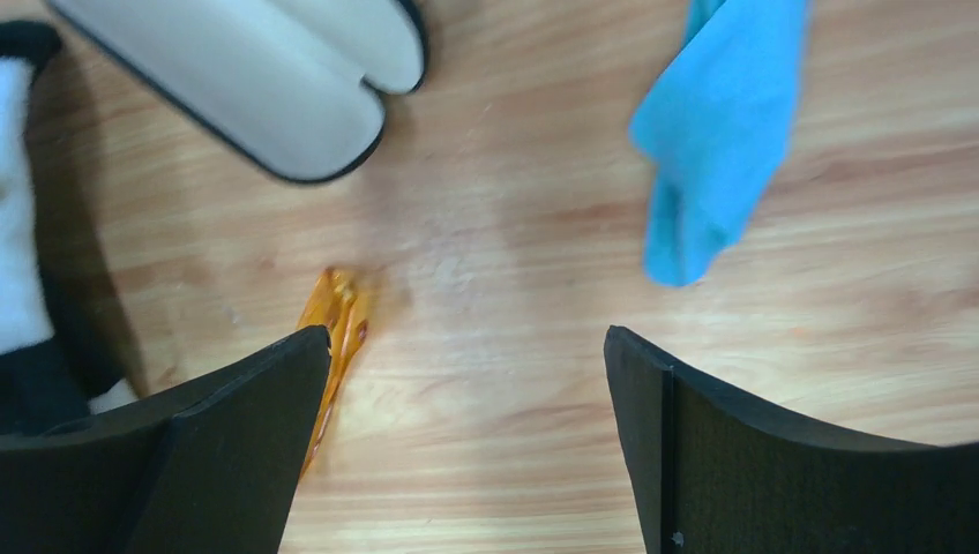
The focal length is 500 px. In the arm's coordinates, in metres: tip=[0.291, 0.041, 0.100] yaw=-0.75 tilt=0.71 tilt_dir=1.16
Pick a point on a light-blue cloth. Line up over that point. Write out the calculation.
Light-blue cloth: at (716, 128)
Going straight down, the gripper lands at: (523, 280)
Error right in the picture ≈ 0.074 m
Error up in the picture ≈ 0.065 m
Picture right, in the arm's axes = (cos(yaw), sin(yaw)) = (cos(-0.75), sin(-0.75)) = (0.732, -0.682)
Picture up, in the arm's axes = (-sin(yaw), cos(yaw)) = (0.682, 0.732)
Move = error right · picture right + error up · picture up = 0.074 · (0.732, -0.682) + 0.065 · (0.682, 0.732) = (0.098, -0.003) m
New position = tip + move = (0.291, 0.041) + (0.098, -0.003) = (0.389, 0.038) m
Distance to move = √(0.098² + (-0.003)²) = 0.098 m
Lined up before moving (within 0.02 m)? 0.098 ≥ 0.02, so no
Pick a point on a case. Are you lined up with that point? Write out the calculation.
Case: at (260, 87)
Going straight down, the gripper lands at: (523, 280)
Error right in the picture ≈ -0.105 m
Error up in the picture ≈ 0.084 m
Picture right, in the arm's axes = (cos(yaw), sin(yaw)) = (cos(-0.75), sin(-0.75)) = (0.732, -0.682)
Picture up, in the arm's axes = (-sin(yaw), cos(yaw)) = (0.682, 0.732)
Move = error right · picture right + error up · picture up = -0.105 · (0.732, -0.682) + 0.084 · (0.682, 0.732) = (-0.020, 0.133) m
New position = tip + move = (0.291, 0.041) + (-0.020, 0.133) = (0.271, 0.174) m
Distance to move = √((-0.020)² + 0.133²) = 0.134 m
Lined up (within 0.02 m)? 0.134 ≥ 0.02, so no
